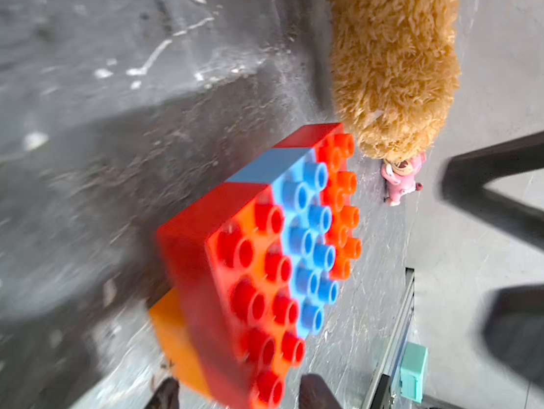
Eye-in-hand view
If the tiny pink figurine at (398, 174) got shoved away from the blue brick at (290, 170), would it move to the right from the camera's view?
yes
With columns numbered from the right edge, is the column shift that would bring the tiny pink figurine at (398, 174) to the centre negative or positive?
positive
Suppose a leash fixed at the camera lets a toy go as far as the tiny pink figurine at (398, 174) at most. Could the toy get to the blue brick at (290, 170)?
yes
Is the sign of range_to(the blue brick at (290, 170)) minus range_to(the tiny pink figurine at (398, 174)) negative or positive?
negative
